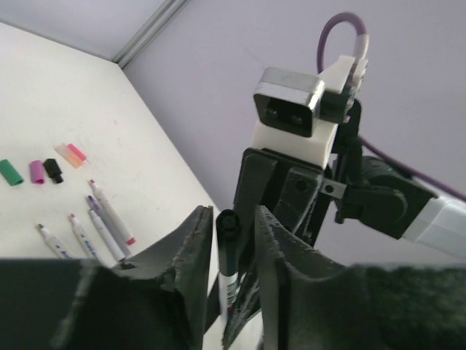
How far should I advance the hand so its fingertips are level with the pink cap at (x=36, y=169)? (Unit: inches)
~5.8 inches.
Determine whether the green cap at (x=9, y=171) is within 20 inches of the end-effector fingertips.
Yes.
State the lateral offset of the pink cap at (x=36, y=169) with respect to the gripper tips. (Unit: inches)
Left by 9.7 inches.
